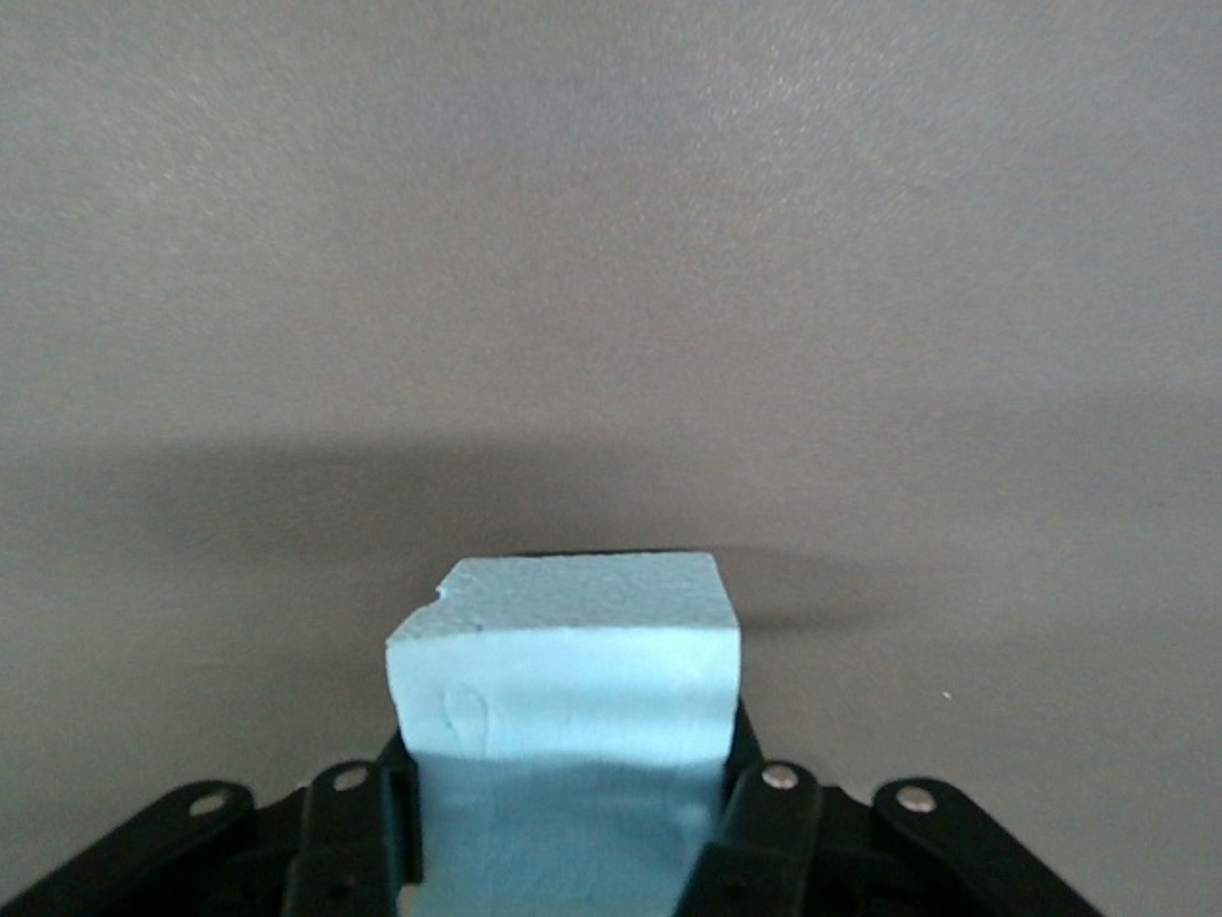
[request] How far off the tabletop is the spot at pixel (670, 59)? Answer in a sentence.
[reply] Relative to the tabletop, the height of the spot at pixel (670, 59) is 0.0 cm.
